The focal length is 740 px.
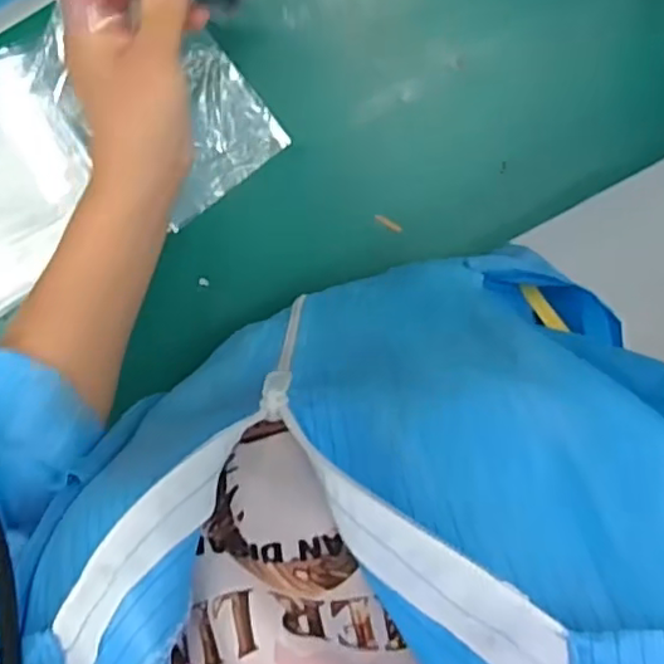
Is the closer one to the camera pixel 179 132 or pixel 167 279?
pixel 179 132

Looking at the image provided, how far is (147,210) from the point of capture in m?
0.34

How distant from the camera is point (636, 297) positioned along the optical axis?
0.92 meters

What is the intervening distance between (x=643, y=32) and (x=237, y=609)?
474 mm

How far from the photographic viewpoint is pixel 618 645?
7.15 inches

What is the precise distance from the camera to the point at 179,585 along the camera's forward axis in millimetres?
201

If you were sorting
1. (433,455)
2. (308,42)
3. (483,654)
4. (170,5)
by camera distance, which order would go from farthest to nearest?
(308,42) → (170,5) → (433,455) → (483,654)

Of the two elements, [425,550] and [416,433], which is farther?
[416,433]

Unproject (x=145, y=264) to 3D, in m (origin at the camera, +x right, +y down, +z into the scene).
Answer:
(-0.094, -0.034, 0.356)

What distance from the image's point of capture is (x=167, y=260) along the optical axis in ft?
1.64

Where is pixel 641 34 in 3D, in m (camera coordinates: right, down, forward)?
(0.210, -0.206, 0.509)

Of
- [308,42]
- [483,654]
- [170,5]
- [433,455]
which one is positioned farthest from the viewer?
[308,42]

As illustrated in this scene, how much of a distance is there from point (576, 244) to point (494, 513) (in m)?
0.78

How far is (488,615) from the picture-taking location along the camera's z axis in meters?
0.19

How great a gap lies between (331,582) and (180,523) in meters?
0.05

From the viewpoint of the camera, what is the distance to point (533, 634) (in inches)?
7.24

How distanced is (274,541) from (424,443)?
0.186 ft

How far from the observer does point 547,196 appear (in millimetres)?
518

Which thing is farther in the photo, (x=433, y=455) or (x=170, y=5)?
(x=170, y=5)

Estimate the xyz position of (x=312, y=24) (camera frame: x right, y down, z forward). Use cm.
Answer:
(-1.4, -20.8, 47.3)

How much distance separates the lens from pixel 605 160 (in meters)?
0.53

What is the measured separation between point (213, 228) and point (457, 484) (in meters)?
0.31

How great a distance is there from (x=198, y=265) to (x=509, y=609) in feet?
1.18
